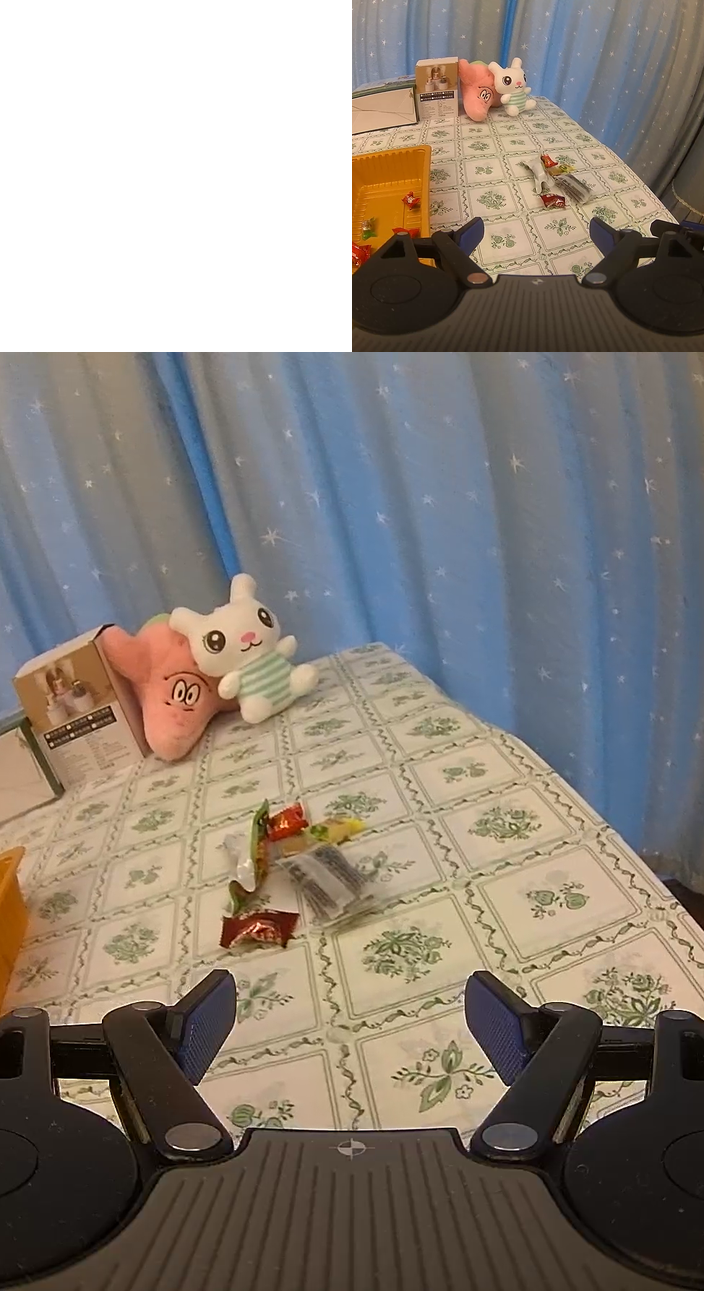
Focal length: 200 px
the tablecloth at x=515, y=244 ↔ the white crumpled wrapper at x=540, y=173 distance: 16.0 cm
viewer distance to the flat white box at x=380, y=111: 47.5 cm
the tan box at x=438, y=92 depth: 53.8 cm
